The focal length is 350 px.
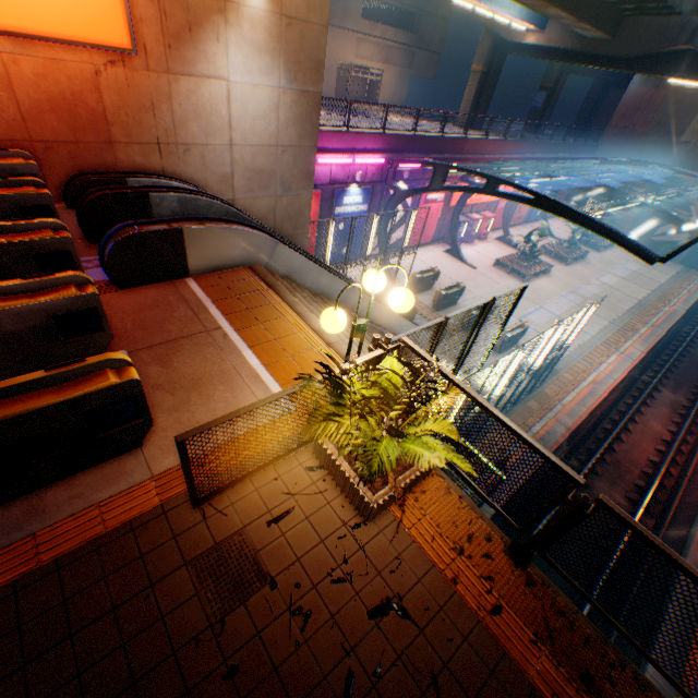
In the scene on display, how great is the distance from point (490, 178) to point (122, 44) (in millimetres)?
13260

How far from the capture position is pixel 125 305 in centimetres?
596

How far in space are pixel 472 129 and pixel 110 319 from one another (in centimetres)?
4069

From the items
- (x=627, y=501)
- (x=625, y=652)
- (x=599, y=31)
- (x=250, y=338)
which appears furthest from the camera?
(x=599, y=31)

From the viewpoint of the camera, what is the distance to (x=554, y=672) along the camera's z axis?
3100mm

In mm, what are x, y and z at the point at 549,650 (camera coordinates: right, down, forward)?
(1842, 2776, 3213)

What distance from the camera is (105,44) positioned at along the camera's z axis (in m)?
7.26

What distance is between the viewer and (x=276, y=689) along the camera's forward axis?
108 inches

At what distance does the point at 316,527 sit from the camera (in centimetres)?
372

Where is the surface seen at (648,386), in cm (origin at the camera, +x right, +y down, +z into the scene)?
(1623, 204, 1892)

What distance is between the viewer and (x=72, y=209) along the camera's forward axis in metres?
8.25

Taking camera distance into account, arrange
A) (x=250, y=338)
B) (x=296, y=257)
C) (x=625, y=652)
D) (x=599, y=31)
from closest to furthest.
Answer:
(x=250, y=338), (x=296, y=257), (x=625, y=652), (x=599, y=31)

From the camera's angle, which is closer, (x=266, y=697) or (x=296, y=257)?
(x=266, y=697)

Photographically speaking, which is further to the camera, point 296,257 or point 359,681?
point 296,257

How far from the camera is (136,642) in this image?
2812 millimetres

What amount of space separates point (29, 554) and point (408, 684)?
349 cm

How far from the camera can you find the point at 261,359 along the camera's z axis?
5496 mm

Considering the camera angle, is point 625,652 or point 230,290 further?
point 625,652

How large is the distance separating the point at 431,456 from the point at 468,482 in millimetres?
1256

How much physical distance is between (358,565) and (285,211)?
1164cm

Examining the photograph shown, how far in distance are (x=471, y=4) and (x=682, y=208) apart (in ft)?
83.6

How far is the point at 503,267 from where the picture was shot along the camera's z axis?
2567cm

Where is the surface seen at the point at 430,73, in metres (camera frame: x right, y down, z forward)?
(9.86, -33.41, 42.34)
